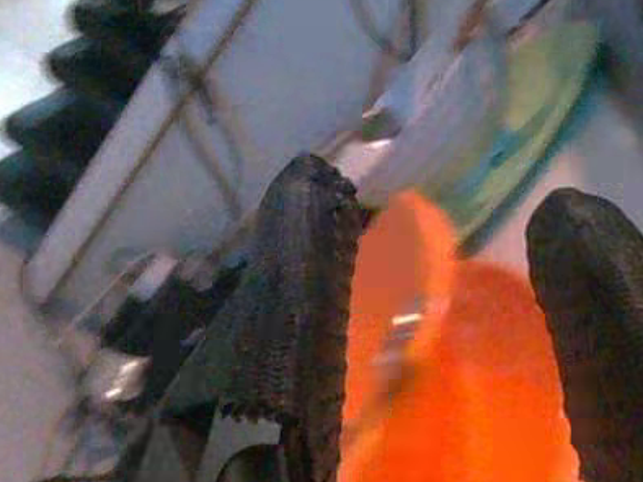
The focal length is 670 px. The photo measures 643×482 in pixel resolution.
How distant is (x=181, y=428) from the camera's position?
64mm

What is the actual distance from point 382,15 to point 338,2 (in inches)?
1.52

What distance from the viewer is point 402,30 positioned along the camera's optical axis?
52.9 centimetres

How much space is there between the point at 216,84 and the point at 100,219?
210mm

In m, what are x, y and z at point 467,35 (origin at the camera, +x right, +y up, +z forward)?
(0.077, 0.109, 0.334)

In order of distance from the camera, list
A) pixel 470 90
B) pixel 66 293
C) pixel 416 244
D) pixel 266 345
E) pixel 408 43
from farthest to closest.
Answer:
pixel 66 293 → pixel 408 43 → pixel 470 90 → pixel 416 244 → pixel 266 345

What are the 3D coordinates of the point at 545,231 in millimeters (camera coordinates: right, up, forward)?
(34, 1, 95)

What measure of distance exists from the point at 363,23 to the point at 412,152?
0.761 ft

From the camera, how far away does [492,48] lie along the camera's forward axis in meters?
0.345

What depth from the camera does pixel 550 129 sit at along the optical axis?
327 millimetres

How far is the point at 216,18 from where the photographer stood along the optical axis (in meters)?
0.560

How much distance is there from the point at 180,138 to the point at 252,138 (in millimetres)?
72

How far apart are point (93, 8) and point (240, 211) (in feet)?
0.808

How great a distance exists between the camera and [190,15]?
563 millimetres

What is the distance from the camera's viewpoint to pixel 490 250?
32.7cm

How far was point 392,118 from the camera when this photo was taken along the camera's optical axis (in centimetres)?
32.4

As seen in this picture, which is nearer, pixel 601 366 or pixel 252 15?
pixel 601 366

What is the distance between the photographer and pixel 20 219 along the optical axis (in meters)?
0.838

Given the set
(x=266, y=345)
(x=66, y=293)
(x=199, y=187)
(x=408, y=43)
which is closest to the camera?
(x=266, y=345)

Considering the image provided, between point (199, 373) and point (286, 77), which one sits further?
point (286, 77)

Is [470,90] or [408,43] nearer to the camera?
[470,90]

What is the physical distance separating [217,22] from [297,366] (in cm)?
54.2

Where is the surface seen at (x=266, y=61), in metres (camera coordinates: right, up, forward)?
(-0.050, 0.158, 0.576)
